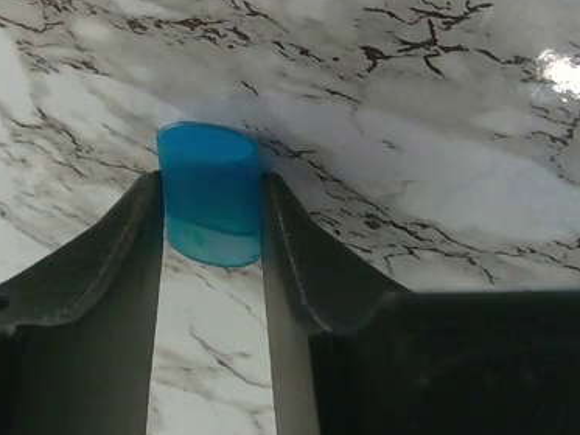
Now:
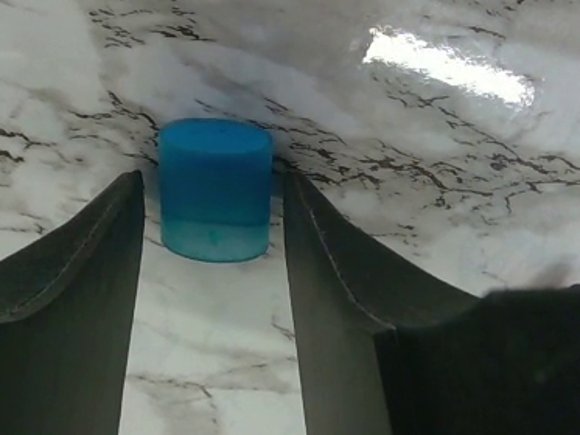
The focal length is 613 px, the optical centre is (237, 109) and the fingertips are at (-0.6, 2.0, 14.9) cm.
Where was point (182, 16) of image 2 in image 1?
[84, 52]
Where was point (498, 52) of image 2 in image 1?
[355, 115]
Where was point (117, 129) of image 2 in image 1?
[47, 140]
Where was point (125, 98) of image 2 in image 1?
[50, 115]
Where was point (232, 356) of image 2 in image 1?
[162, 355]
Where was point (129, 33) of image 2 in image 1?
[46, 61]
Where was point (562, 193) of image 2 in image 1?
[441, 263]
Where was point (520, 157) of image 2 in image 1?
[393, 220]
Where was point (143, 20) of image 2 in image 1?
[55, 52]
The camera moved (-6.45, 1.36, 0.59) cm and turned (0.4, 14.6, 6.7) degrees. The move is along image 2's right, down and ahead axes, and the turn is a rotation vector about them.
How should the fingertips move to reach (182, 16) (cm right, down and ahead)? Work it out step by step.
Same point in image 1: (84, 52)
Lens distortion: small
Corrected for the turn = (84, 52) rotated by (-0.4, -14.6, -6.7) degrees = (-103, 80)
Shift in x = -103 - 182 = -285 px
Pixels from centre = -103 - 237 = -340 px
Depth = (focal length · move right - pixels from centre · move ahead) / shift = (613 · (-6.45) - (-340) · 0.59) / (-285) = (-3953.85 - (-200.6)) / (-285) = -3753.25 / (-285) = 13.2 cm
Right of the camera = (x - centre x) · depth / focal length = (182 - 237) · 13.2 / 613 = -1.2 cm
Down from the camera = (y - centre y) · depth / focal length = (16 - 109) · 13.2 / 613 = -2.0 cm
From the fingertips = (right, down, depth) - fingertips = (-1.2, -2.0, 13.2) - (-0.6, 2.0, 14.9) = (-0.6, -4.0, -1.7) cm
Would the fingertips close on that exact spot? no
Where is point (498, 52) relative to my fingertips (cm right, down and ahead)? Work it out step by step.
Same point in image 1: (355, 115)
Lens distortion: small
Corrected for the turn = (355, 115) rotated by (-0.4, -14.6, -6.7) degrees = (198, 115)
Shift in x = 198 - 498 = -300 px
Pixels from centre = 198 - 237 = -39 px
Depth = (focal length · move right - pixels from centre · move ahead) / shift = (613 · (-6.45) - (-39) · 0.59) / (-300) = (-3953.85 - (-23.01)) / (-300) = -3930.84 / (-300) = 13.1 cm
Right of the camera = (x - centre x) · depth / focal length = (498 - 237) · 13.1 / 613 = 5.6 cm
Down from the camera = (y - centre y) · depth / focal length = (52 - 109) · 13.1 / 613 = -1.2 cm
From the fingertips = (right, down, depth) - fingertips = (5.6, -1.2, 13.1) - (-0.6, 2.0, 14.9) = (6.2, -3.2, -1.8) cm
Would the fingertips close on that exact spot? no
